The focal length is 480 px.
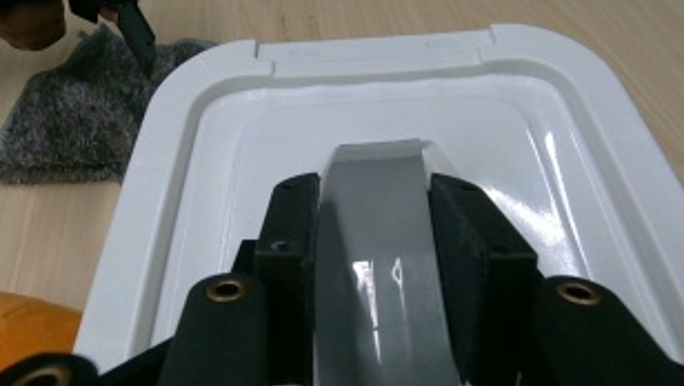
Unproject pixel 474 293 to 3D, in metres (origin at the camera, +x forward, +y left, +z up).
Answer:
(0.075, -0.020, -0.015)

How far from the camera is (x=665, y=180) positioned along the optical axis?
0.480 ft

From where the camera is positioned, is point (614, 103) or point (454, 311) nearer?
point (454, 311)

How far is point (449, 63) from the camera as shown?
0.18 metres

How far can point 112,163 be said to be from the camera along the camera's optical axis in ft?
1.03

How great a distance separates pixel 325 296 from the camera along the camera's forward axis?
0.09 m

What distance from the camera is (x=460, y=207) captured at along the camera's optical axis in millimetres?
85

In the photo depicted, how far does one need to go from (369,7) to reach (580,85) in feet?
0.90

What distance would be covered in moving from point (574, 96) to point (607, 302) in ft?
0.42

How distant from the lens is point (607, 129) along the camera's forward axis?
0.541 ft

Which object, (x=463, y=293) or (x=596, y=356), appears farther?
(x=463, y=293)

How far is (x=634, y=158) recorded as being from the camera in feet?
0.51

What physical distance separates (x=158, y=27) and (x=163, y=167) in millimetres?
308

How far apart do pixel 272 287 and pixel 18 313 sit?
16.6 cm

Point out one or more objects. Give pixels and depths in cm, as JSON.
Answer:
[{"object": "lid", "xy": [547, 134], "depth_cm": 17.6}]

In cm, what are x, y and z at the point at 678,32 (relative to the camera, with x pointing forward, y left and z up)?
(38.2, -26.4, 12.7)

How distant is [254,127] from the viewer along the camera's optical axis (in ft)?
0.57

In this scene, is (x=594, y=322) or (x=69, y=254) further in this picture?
(x=69, y=254)
